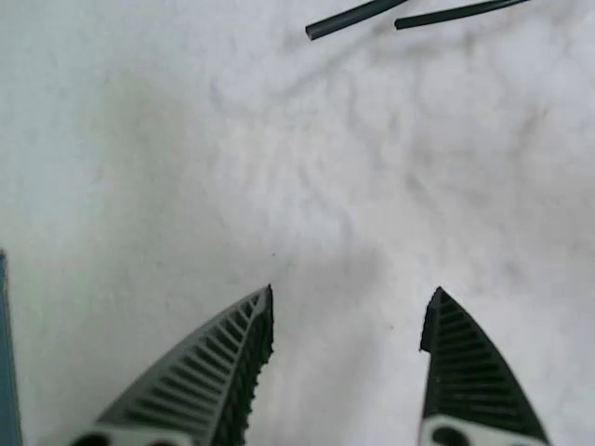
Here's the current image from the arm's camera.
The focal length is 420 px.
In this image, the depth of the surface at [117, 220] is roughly 172 millimeters.
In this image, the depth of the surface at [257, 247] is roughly 158 millimeters.
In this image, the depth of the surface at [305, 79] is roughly 159 millimeters.
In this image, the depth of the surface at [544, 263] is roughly 136 millimeters.
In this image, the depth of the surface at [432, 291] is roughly 143 millimeters.
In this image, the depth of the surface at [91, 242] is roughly 174 millimeters.
